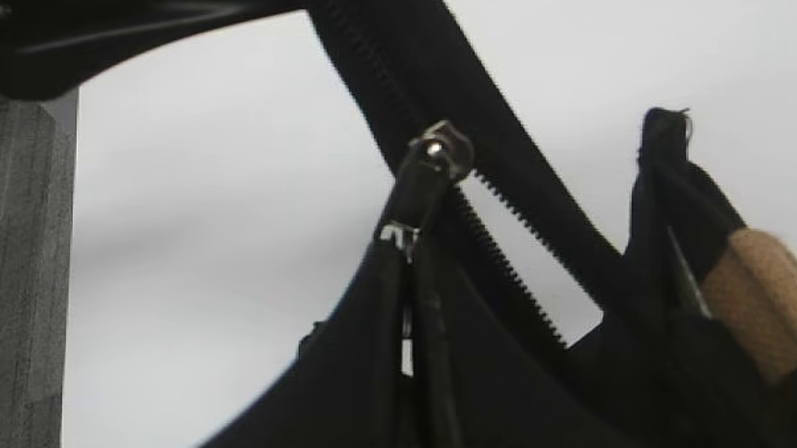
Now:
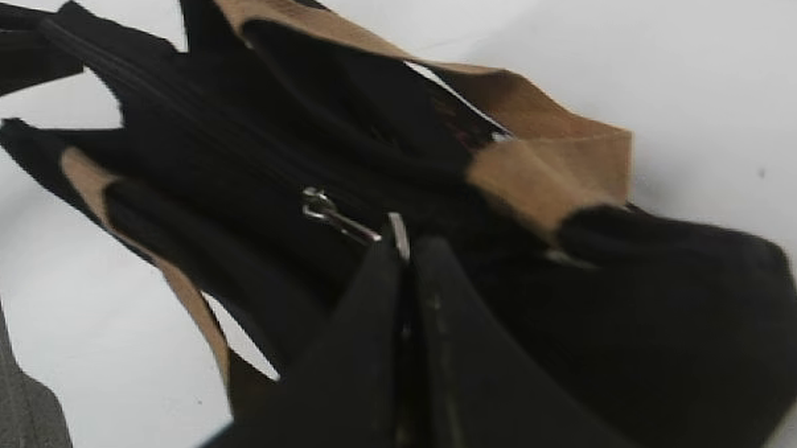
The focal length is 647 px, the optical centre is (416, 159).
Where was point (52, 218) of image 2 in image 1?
[152, 260]
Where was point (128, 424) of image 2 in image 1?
out of view
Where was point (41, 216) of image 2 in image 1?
[140, 251]
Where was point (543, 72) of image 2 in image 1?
out of view
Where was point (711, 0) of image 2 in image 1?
out of view
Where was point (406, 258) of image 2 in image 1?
on the gripper
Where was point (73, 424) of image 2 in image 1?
out of view
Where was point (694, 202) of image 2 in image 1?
out of view
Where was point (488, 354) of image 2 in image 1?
on the gripper
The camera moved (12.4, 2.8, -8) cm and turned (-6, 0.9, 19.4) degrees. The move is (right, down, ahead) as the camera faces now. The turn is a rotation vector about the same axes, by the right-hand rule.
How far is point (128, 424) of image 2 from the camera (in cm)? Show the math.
Same point in image 1: out of view, so can't triangulate
Estimated depth: about 38.6 cm
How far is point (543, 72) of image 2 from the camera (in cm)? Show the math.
Same point in image 1: out of view, so can't triangulate
Estimated depth: about 35.8 cm
